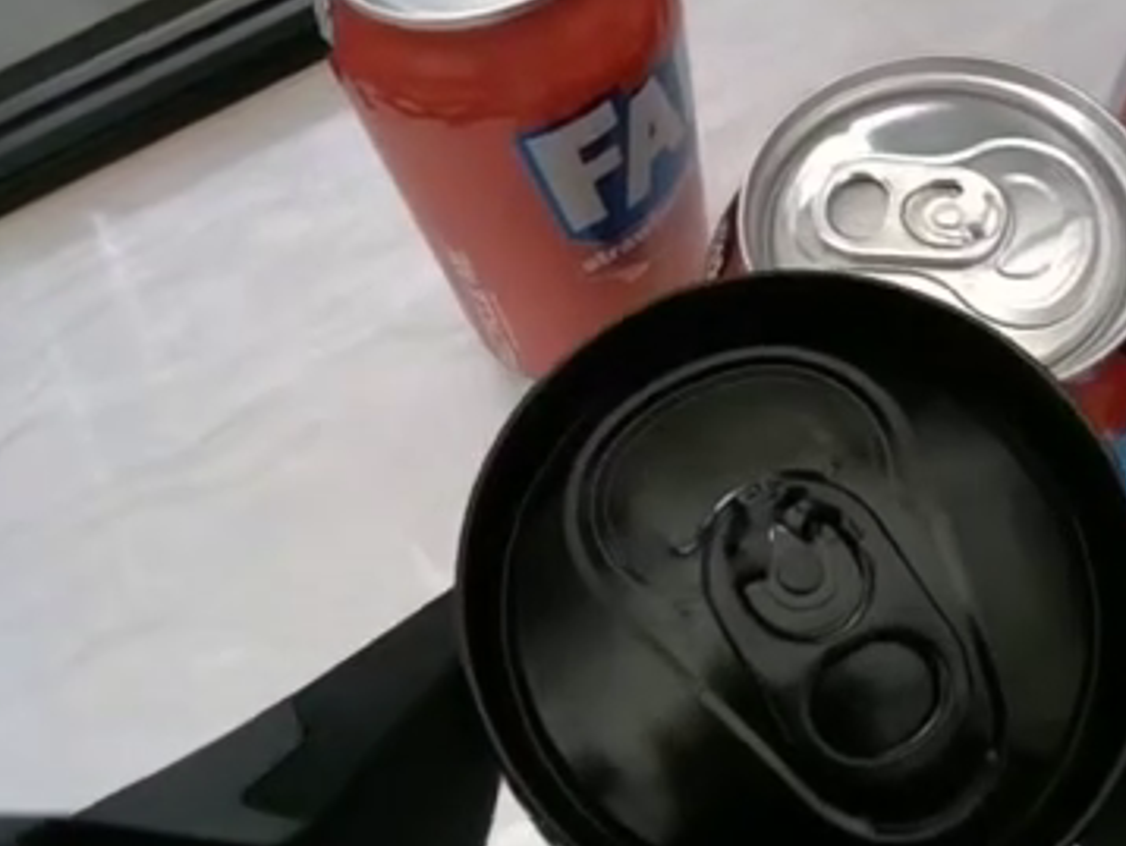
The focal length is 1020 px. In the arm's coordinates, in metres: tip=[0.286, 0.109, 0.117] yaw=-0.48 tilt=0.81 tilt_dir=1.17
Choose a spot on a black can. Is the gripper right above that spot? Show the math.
Black can: at (806, 602)
Spot straight below the gripper: (751, 615)
Gap right in the image: about 0.004 m
Gap up in the image: about -0.006 m
Image right, in the arm's axes = (cos(yaw), sin(yaw)) = (cos(-0.48), sin(-0.48)) = (0.887, -0.462)
Image up, in the arm's axes = (-sin(yaw), cos(yaw)) = (0.462, 0.887)
Move = gap right * image right + gap up * image up = 0.004 * (0.887, -0.462) + (-0.006) * (0.462, 0.887) = (0.001, -0.007) m
New position = tip + move = (0.286, 0.109) + (0.001, -0.007) = (0.287, 0.102) m
Length of the move = sqrt(0.001^2 + (-0.007)^2) = 0.007 m
Lined up (within 0.02 m)? 0.007 < 0.02, so yes
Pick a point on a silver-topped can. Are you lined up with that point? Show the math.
Silver-topped can: at (964, 190)
Spot straight below the gripper: (751, 615)
Gap right in the image: about 0.031 m
Gap up in the image: about 0.059 m
Image right, in the arm's axes = (cos(yaw), sin(yaw)) = (cos(-0.48), sin(-0.48)) = (0.887, -0.462)
Image up, in the arm's axes = (-sin(yaw), cos(yaw)) = (0.462, 0.887)
Move = gap right * image right + gap up * image up = 0.031 * (0.887, -0.462) + 0.059 * (0.462, 0.887) = (0.055, 0.038) m
New position = tip + move = (0.286, 0.109) + (0.055, 0.038) = (0.341, 0.147) m
Length of the move = sqrt(0.055^2 + 0.038^2) = 0.067 m
Lined up (within 0.02 m)? 0.067 >= 0.02, so no
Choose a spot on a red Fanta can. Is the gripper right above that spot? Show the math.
Red Fanta can: at (507, 95)
Spot straight below the gripper: (751, 615)
Gap right in the image: about -0.036 m
Gap up in the image: about 0.095 m
Image right, in the arm's axes = (cos(yaw), sin(yaw)) = (cos(-0.48), sin(-0.48)) = (0.887, -0.462)
Image up, in the arm's axes = (-sin(yaw), cos(yaw)) = (0.462, 0.887)
Move = gap right * image right + gap up * image up = -0.036 * (0.887, -0.462) + 0.095 * (0.462, 0.887) = (0.012, 0.101) m
New position = tip + move = (0.286, 0.109) + (0.012, 0.101) = (0.298, 0.210) m
Length of the move = sqrt(0.012^2 + 0.101^2) = 0.102 m
Lined up (within 0.02 m)? 0.102 >= 0.02, so no
